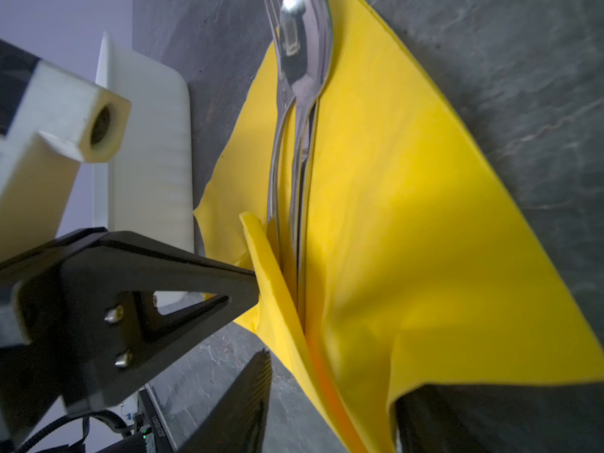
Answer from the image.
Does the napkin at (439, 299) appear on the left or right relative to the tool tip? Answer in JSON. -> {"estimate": "right"}
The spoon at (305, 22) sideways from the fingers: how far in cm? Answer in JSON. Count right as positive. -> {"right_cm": -0.9}
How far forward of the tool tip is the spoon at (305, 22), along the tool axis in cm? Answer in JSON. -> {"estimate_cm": 7.2}
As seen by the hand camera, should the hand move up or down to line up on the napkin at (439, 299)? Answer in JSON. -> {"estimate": "up"}
